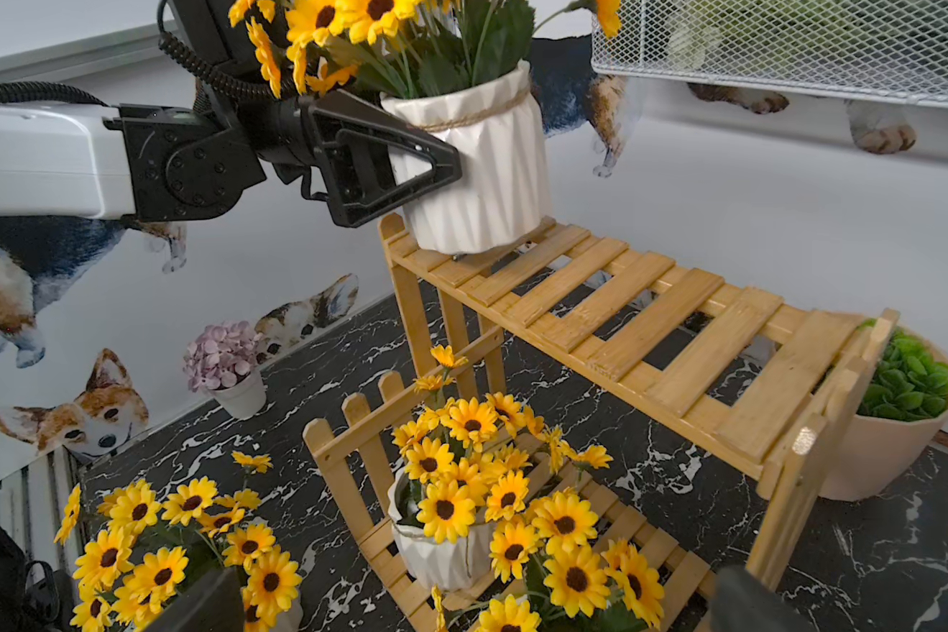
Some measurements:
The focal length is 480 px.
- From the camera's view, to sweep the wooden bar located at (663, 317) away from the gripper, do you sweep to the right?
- yes
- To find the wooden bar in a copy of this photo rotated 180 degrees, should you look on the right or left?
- left
